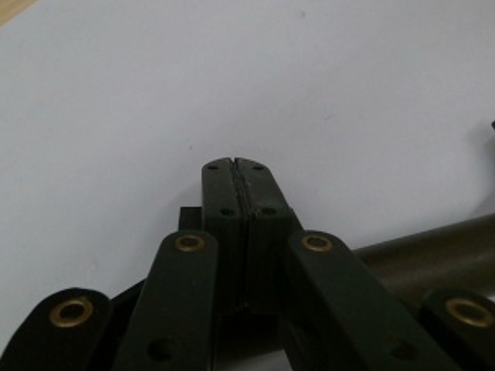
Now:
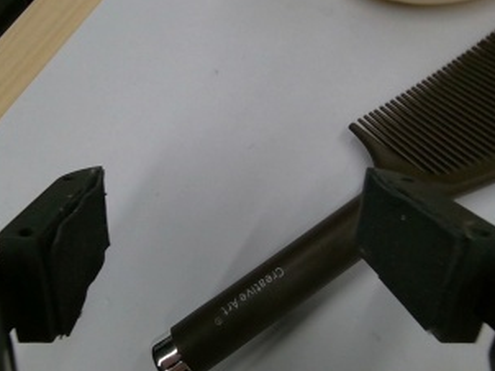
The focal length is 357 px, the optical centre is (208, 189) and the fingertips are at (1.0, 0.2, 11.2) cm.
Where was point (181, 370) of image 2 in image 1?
out of view
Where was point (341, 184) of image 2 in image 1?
[457, 193]
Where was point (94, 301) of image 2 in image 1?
[80, 264]
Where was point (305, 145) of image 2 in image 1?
[415, 132]
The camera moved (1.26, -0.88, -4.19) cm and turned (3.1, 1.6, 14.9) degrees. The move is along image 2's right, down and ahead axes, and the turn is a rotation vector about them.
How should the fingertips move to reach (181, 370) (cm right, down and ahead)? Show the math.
In image 1: out of view, so can't triangulate
Depth by eye ≈ 11.3 cm
Right of the camera = (x − centre x) × depth ÷ focal length = (181 − 208) × 11.3 ÷ 357 = -0.9 cm
Down from the camera = (y − centre y) × depth ÷ focal length = (370 − 189) × 11.3 ÷ 357 = 5.7 cm
Offset = (right, down, depth) − fingertips = (-0.9, 5.7, 11.3) − (1.0, 0.2, 11.2) = (-1.9, 5.5, 0.1) cm
Between the fingers? no
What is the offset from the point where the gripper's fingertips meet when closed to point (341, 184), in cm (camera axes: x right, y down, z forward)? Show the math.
In image 1: (457, 193)
Lens distortion: small
Without the rotation = (457, 193) rotated by (-3.1, -1.6, -14.9) degrees = (437, 150)
Parallax in x = 437 − 341 = 96 px
Pixels from centre = 437 − 208 = 229 px
Depth = (focal length × move right − pixels from centre × move ahead) ÷ parallax = (357 × 1.26 − 229 × (-4.19)) ÷ 96 = (449.82 − (-959.51)) ÷ 96 = 1409.33 ÷ 96 = 14.7 cm
Right of the camera = (x − centre x) × depth ÷ focal length = (341 − 208) × 14.7 ÷ 357 = 5.5 cm
Down from the camera = (y − centre y) × depth ÷ focal length = (184 − 189) × 14.7 ÷ 357 = -0.2 cm
Offset = (right, down, depth) − fingertips = (5.5, -0.2, 14.7) − (1.0, 0.2, 11.2) = (4.5, -0.4, 3.5) cm
Between the fingers? no
